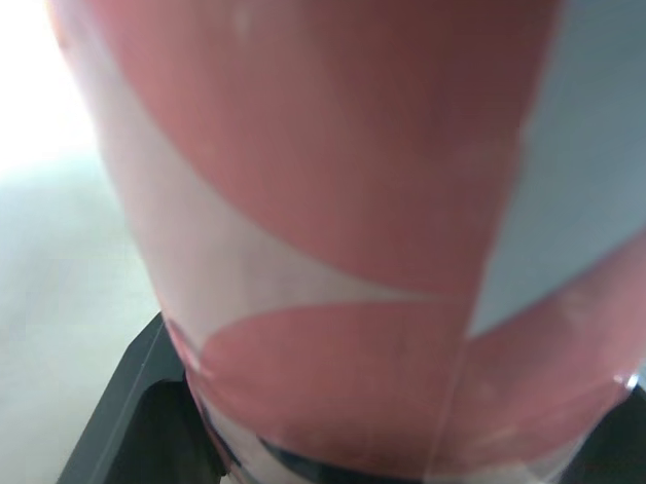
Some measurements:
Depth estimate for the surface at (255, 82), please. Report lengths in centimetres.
About 5.5cm from the camera.
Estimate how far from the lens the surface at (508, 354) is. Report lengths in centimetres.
About 6.1cm.
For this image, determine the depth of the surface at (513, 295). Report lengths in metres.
Somewhere near 0.065m.
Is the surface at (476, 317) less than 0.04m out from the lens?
no
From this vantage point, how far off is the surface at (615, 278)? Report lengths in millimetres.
80mm or so.
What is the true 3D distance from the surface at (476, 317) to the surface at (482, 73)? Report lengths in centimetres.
My estimate is 3.5cm.
